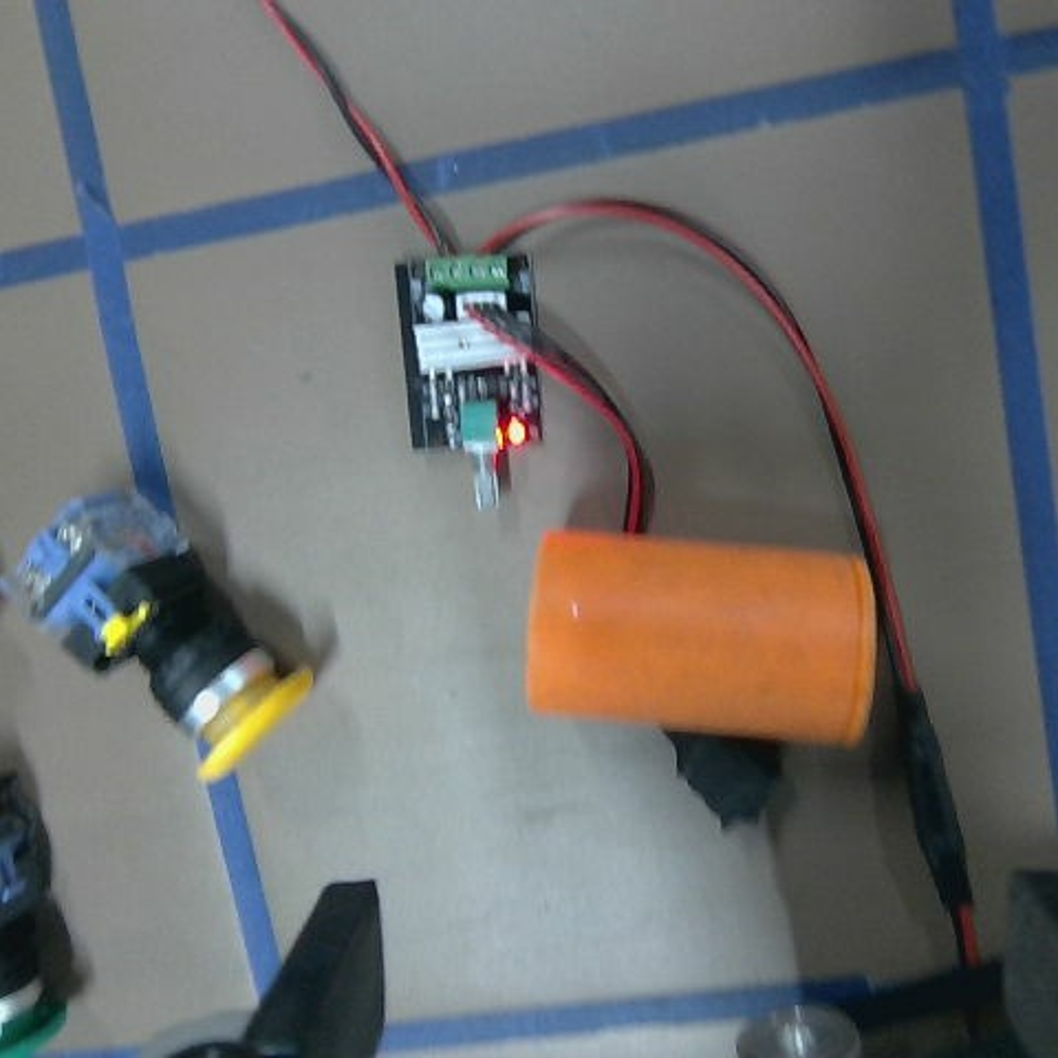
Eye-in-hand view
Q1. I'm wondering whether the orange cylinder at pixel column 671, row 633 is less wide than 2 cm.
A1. No

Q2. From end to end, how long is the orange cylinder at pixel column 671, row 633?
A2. 8.0 cm

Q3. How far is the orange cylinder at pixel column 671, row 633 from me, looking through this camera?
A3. 24.0 cm

